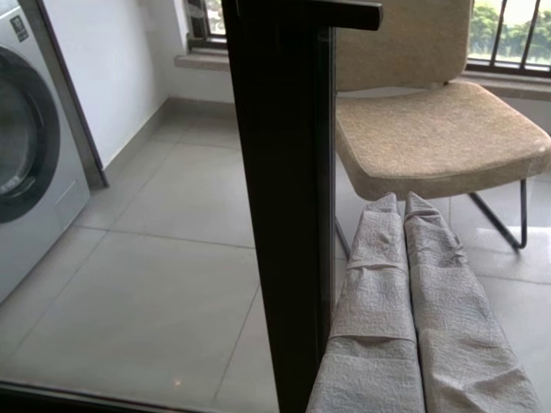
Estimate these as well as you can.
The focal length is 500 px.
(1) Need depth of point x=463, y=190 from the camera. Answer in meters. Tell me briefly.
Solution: Around 1.34 m.
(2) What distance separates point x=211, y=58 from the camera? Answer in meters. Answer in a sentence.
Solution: It's about 2.28 m away.
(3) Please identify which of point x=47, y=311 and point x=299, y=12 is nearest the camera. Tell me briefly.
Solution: Point x=299, y=12, I think.
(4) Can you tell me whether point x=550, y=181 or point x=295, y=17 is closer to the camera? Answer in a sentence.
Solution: Point x=295, y=17 is in front.
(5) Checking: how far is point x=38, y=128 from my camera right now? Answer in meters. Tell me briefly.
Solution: Around 1.65 m.
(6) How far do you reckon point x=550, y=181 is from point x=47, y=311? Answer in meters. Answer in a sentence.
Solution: The distance is about 1.81 m.
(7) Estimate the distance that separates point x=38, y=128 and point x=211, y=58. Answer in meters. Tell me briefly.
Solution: About 0.86 m, straight-line.
